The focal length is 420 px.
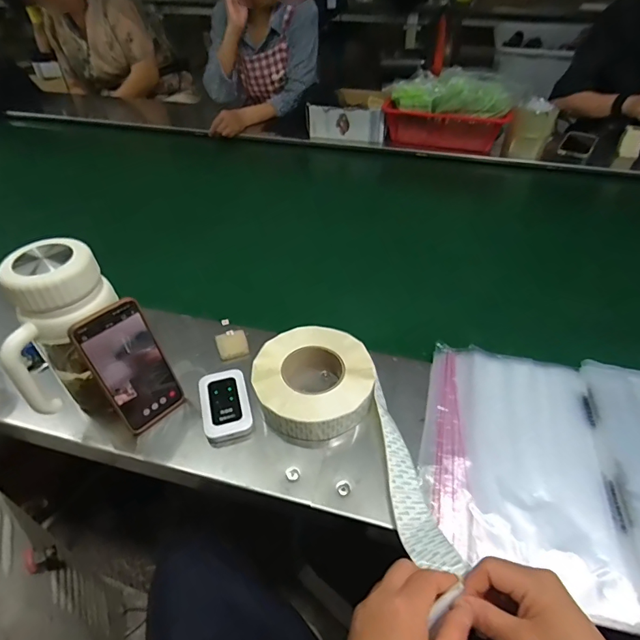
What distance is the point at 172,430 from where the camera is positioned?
53.3cm

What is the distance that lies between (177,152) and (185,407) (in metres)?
1.011

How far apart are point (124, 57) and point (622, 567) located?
1.884m

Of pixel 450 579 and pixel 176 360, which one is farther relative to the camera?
pixel 176 360

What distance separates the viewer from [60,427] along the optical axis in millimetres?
901

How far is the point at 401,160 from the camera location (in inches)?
47.02

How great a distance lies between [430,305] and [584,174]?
602 mm

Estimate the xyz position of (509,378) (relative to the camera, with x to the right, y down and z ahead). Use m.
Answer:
(0.252, 0.079, 0.557)

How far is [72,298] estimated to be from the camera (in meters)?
0.432

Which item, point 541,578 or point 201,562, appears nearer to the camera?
point 541,578

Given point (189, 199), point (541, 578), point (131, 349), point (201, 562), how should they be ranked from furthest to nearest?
point (189, 199), point (201, 562), point (131, 349), point (541, 578)

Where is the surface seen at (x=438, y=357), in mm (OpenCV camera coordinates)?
(167, 53, 589)

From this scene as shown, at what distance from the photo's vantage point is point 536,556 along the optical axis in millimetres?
407

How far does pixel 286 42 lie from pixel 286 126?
239 millimetres

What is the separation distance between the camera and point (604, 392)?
53.4 cm

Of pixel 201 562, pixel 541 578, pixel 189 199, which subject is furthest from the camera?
pixel 189 199

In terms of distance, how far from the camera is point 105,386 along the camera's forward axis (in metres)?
0.470

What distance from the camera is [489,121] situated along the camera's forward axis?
3.608 feet

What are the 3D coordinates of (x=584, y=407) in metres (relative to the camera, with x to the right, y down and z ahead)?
(0.332, 0.109, 0.525)

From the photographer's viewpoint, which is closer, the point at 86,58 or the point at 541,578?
the point at 541,578

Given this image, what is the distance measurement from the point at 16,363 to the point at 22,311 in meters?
0.053

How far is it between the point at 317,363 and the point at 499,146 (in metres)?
0.944

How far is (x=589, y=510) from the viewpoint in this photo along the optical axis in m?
0.434
